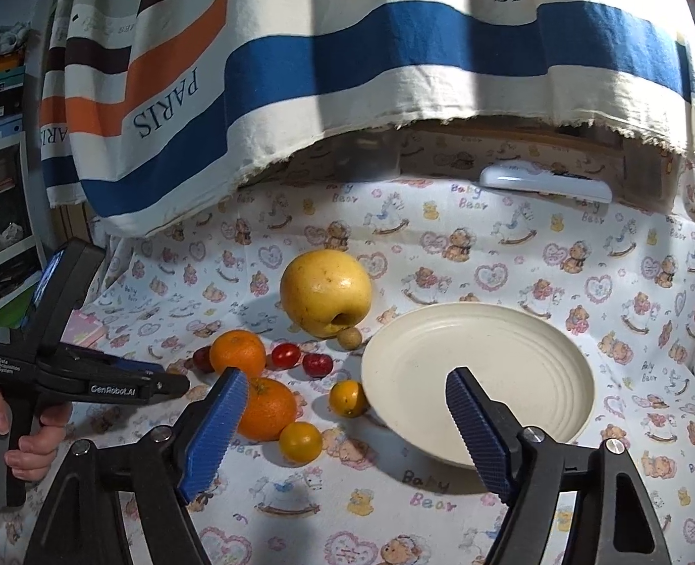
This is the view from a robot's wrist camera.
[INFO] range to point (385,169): 322mm
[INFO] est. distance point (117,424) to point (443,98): 395mm
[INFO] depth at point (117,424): 199mm
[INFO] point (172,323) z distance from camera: 358mm
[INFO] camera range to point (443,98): 210mm
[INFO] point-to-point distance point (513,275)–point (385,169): 178mm
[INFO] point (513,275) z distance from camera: 293mm
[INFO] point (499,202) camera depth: 267mm
